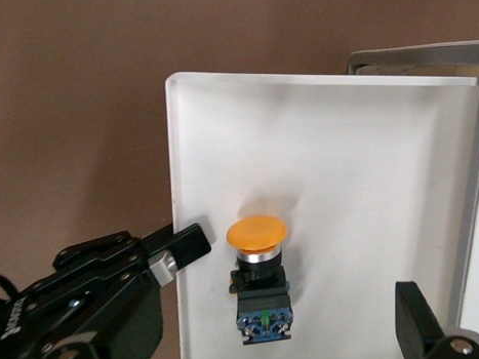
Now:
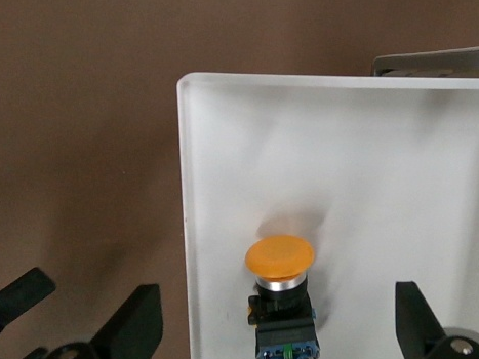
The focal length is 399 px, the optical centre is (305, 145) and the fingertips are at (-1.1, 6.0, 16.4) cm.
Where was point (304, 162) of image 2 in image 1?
[278, 149]
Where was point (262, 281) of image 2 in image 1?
[241, 254]
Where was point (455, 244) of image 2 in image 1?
[408, 229]
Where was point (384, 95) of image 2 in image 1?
[347, 91]
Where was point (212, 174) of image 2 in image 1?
[197, 161]
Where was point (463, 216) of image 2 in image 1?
[413, 204]
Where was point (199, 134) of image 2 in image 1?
[185, 126]
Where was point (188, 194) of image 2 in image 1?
[176, 179]
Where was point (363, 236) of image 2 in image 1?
[331, 218]
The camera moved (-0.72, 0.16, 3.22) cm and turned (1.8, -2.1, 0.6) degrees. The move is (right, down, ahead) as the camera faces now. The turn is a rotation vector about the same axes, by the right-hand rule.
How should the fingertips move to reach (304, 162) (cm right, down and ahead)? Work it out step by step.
Same point in image 1: (278, 149)
Lens distortion: small
Corrected for the turn = (278, 149) rotated by (-1.8, 2.1, -0.6) degrees = (293, 162)
Parallax in x = 293 - 304 = -11 px
Pixels from centre = 293 - 305 = -12 px
Depth = (focal length * move right - pixels from centre * move ahead) / parallax = (399 * (-0.72) - (-12) * 3.22) / (-11) = (-287.28 - (-38.64)) / (-11) = -248.64 / (-11) = 22.6 cm
Right of the camera = (x - centre x) * depth / focal length = (304 - 305) * 22.6 / 399 = -0.1 cm
Down from the camera = (y - centre y) * depth / focal length = (162 - 145) * 22.6 / 399 = 1.0 cm
Offset = (right, down, depth) - fingertips = (-0.1, 1.0, 22.6) - (-1.1, 6.0, 16.4) = (1.0, -5.0, 6.2) cm
Would closing now pinch that exact spot? no
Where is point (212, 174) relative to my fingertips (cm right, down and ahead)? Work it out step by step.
Same point in image 1: (197, 161)
Lens distortion: small
Corrected for the turn = (197, 161) rotated by (-1.8, 2.1, -0.6) degrees = (213, 174)
Parallax in x = 213 - 212 = 1 px, too small to triangulate
Depth by eye ≈ 22.8 cm
Right of the camera = (x - centre x) * depth / focal length = (212 - 305) * 22.8 / 399 = -5.3 cm
Down from the camera = (y - centre y) * depth / focal length = (174 - 145) * 22.8 / 399 = 1.7 cm
Offset = (right, down, depth) - fingertips = (-5.3, 1.7, 22.8) - (-1.1, 6.0, 16.4) = (-4.2, -4.3, 6.4) cm
Would closing now pinch that exact spot? no
